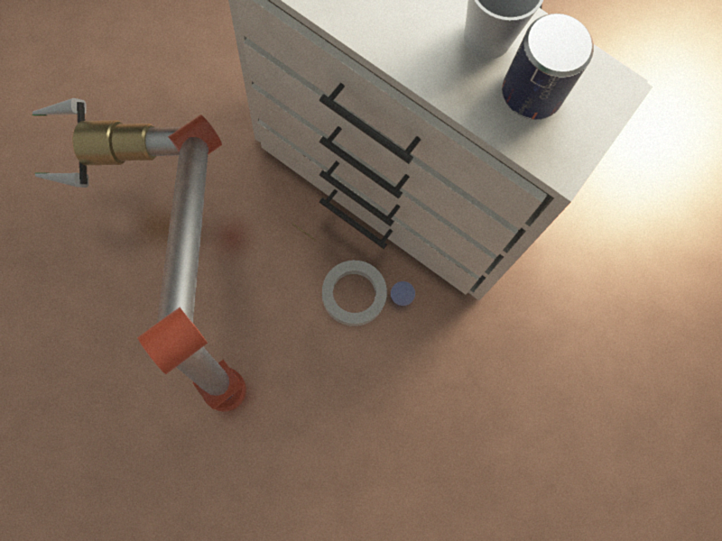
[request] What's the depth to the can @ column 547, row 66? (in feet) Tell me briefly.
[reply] Around 2.6ft.
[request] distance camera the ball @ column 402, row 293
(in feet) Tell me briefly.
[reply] Close to 4.4ft.
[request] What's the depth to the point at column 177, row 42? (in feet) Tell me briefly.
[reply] About 4.9ft.
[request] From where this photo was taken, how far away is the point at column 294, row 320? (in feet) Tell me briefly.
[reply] The point at column 294, row 320 sits about 4.5ft away.
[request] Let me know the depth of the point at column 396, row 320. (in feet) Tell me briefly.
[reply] I'd estimate 4.5ft.
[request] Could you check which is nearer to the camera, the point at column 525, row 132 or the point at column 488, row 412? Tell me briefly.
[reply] Closer: the point at column 525, row 132
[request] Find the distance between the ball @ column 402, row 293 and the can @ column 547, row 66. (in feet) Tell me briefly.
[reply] Approximately 2.0ft.
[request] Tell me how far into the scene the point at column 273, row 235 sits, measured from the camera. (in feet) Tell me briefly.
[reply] It's about 4.6ft away.
